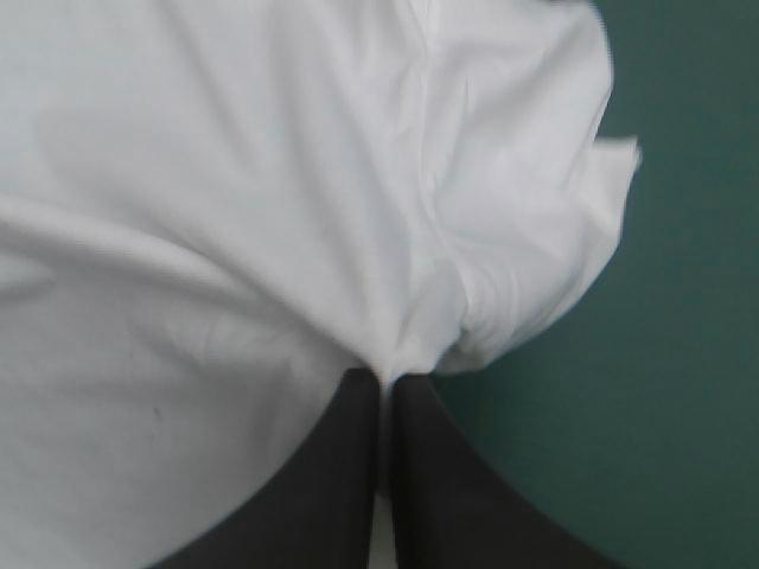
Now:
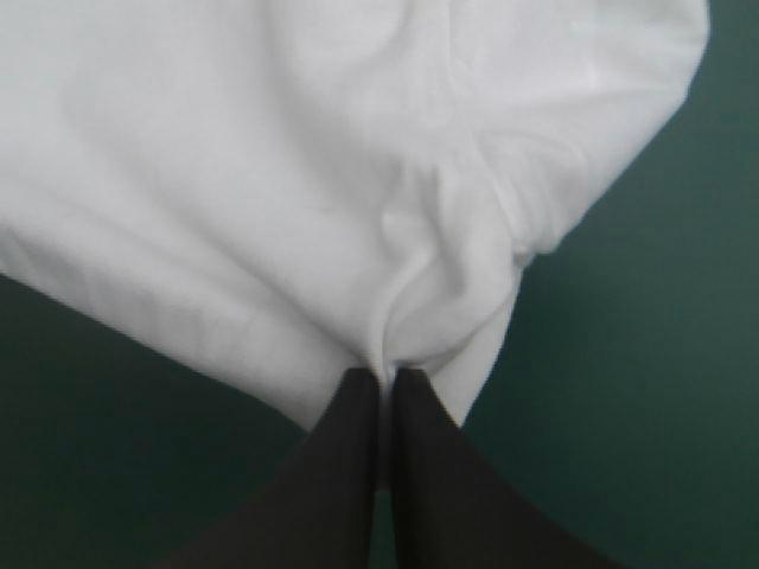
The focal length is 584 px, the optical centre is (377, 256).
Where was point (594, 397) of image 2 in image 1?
out of view
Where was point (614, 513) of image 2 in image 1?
out of view
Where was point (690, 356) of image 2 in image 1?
out of view
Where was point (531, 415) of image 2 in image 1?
out of view
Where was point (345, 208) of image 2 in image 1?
hidden
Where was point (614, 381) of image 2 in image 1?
out of view
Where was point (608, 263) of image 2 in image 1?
hidden
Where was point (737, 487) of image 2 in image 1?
out of view
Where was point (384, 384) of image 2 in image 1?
on the gripper
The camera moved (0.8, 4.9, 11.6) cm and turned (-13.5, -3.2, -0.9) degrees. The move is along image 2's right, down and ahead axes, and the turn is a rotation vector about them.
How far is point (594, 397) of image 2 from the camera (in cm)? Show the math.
Same point in image 1: out of view, so can't triangulate
Depth by eye ~ 18.7 cm
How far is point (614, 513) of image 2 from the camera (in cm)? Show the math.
Same point in image 1: out of view, so can't triangulate
Depth by eye ~ 18.9 cm
